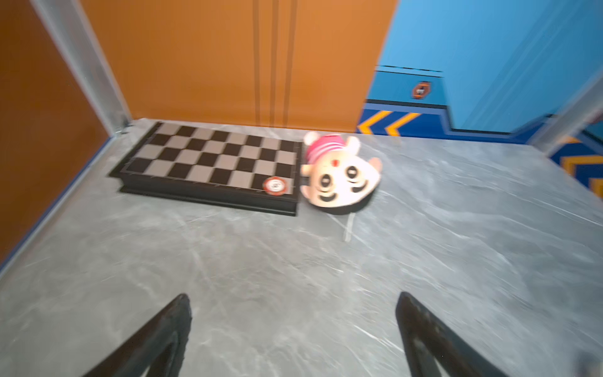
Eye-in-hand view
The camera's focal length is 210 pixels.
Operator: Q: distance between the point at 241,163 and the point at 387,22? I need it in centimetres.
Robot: approx 40.0 centimetres
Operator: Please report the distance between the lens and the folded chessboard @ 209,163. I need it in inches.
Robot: Its depth is about 15.2 inches.
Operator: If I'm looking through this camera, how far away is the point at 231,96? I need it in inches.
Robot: It's about 20.4 inches away.
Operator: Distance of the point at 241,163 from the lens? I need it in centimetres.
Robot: Estimated at 39.6 centimetres.
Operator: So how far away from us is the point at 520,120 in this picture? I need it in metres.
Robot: It's roughly 0.612 metres from the lens.
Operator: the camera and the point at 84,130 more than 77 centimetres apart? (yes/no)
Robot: No
